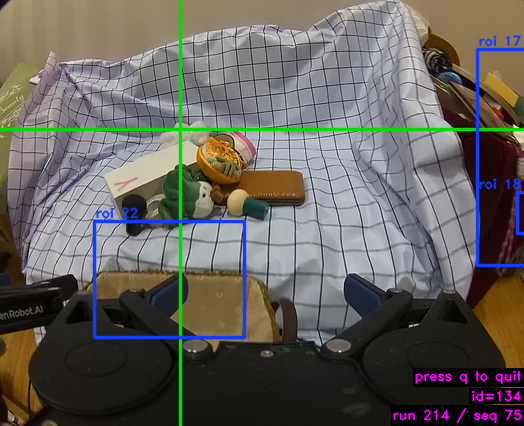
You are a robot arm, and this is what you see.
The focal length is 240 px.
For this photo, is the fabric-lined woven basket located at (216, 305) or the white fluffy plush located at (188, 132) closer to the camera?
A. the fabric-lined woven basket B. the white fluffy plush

A

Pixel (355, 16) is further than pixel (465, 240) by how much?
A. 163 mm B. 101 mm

A

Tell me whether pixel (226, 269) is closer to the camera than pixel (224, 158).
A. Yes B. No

A

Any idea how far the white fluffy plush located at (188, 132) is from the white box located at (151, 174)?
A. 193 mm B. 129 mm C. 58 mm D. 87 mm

A

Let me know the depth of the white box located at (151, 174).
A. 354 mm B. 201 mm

A

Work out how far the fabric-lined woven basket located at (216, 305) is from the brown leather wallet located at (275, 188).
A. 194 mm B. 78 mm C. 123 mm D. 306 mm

A

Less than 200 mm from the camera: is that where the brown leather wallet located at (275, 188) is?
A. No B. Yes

A

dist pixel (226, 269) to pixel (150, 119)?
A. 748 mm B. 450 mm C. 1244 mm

B

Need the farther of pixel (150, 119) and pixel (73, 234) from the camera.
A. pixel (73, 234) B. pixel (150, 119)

B

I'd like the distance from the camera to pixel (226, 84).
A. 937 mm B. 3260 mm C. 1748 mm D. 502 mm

D

